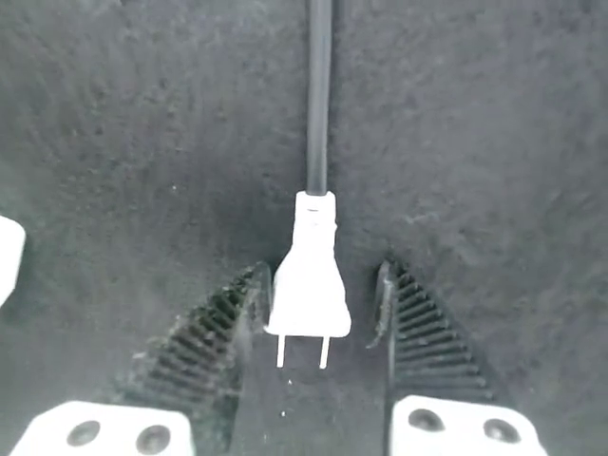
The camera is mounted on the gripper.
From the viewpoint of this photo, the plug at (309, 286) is 4.4 in away.
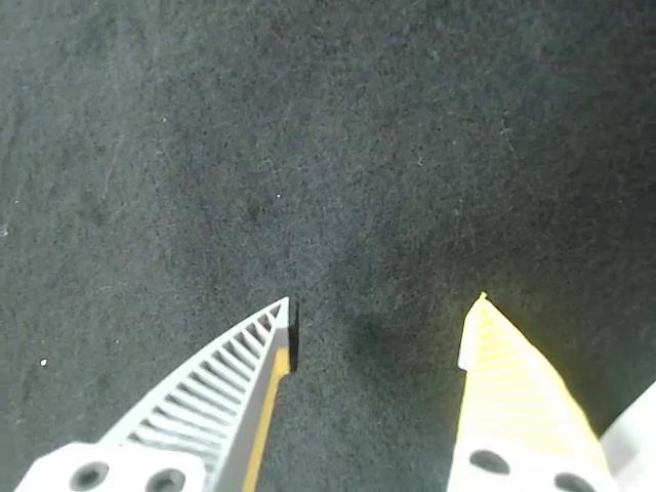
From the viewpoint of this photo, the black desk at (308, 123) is 6.6 in away.
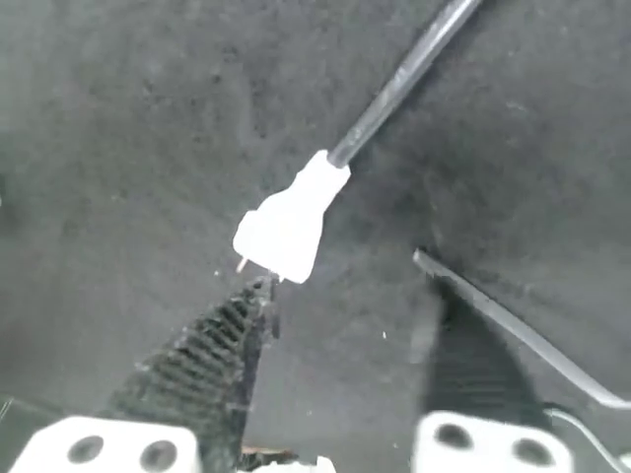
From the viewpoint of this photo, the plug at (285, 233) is 5.3 in away.
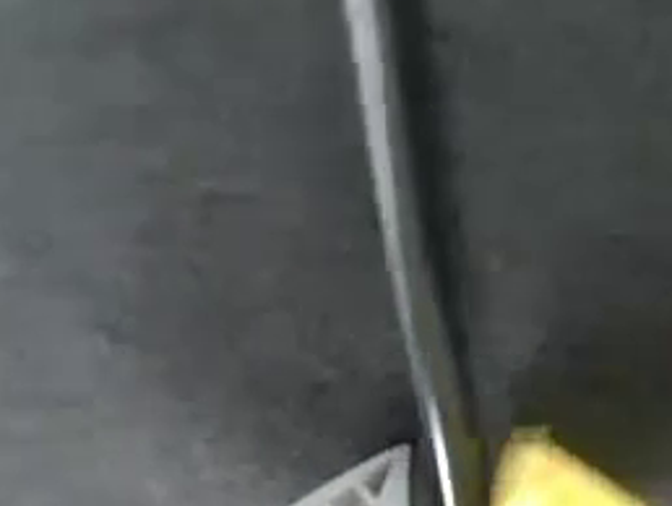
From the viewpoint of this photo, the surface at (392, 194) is 5.5 in away.
